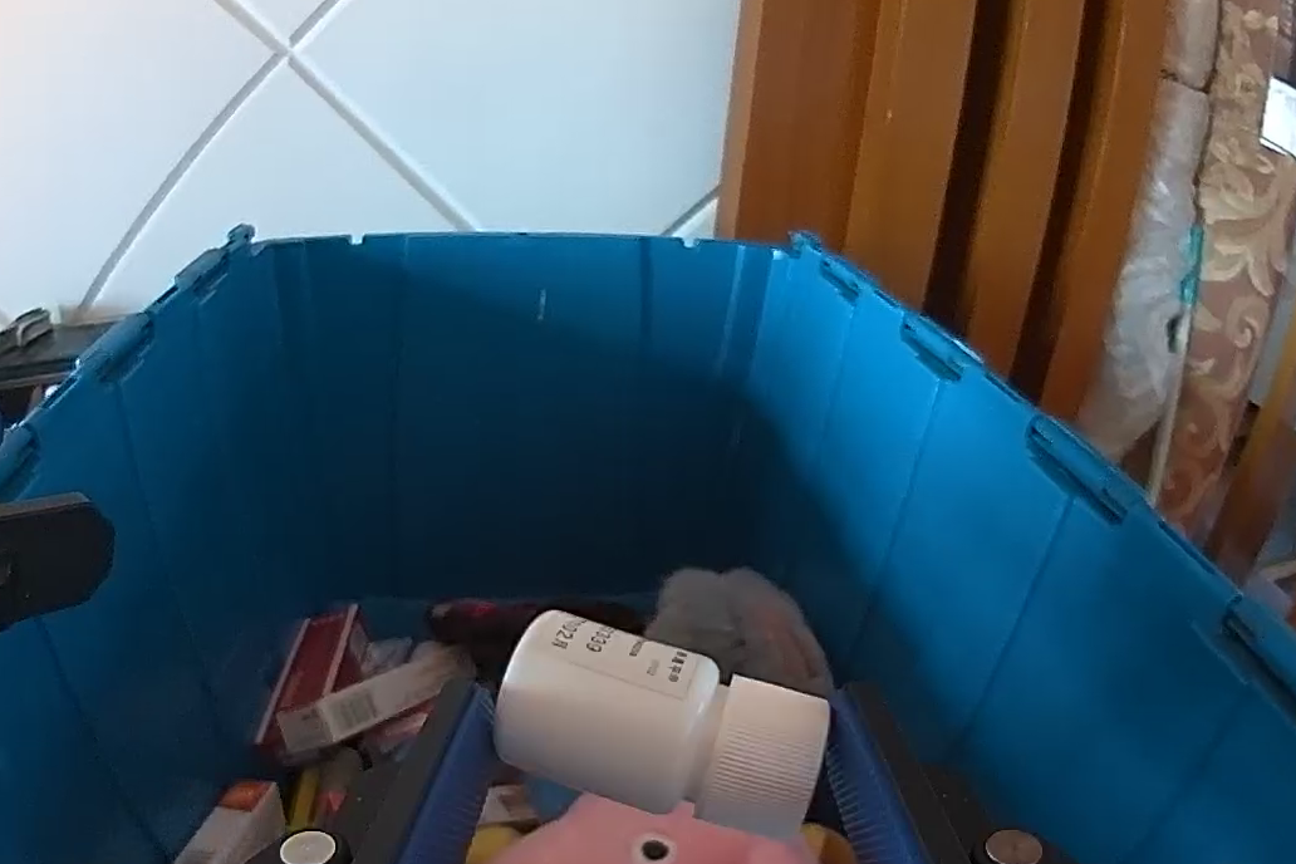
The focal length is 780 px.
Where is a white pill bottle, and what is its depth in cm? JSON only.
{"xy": [603, 711], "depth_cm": 11.3}
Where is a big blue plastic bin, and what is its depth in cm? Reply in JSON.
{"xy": [379, 422], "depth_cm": 53.5}
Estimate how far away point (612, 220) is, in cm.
76.9
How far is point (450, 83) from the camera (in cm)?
65.1
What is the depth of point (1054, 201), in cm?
75.0
